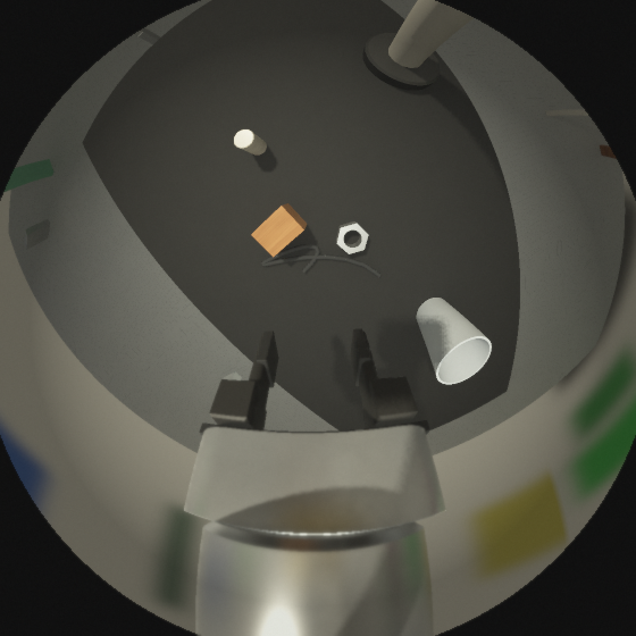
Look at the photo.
### I'm wondering how far the block near (279, 229) is from the cylinder near (250, 142). Round it.
0.09 m

### I need to know which of the nut near (354, 245) and point (251, 276) is farther from the camera.
point (251, 276)

### I'm wondering how far point (331, 127) is from the cup near (448, 336). Round it.
0.26 m

### The cup near (448, 336) or the cylinder near (250, 142): which one is nearer the camera?
the cylinder

### Which is nearer to us in this shot, the block near (279, 229) or point (452, 391)?
the block near (279, 229)

